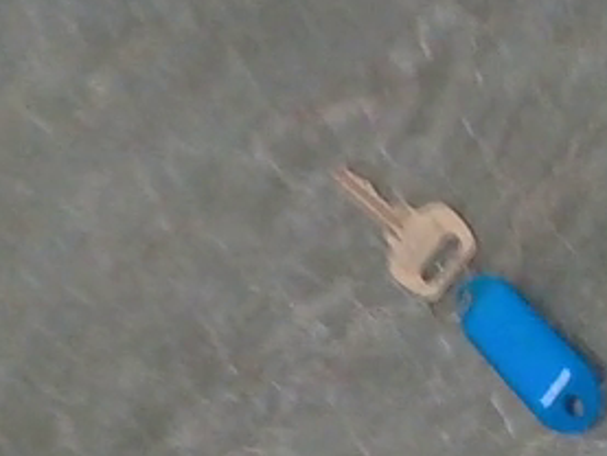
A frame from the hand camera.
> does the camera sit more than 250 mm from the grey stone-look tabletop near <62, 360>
Yep.
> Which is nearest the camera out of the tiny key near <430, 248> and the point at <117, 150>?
tiny key near <430, 248>
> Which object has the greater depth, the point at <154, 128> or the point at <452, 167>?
point at <154, 128>
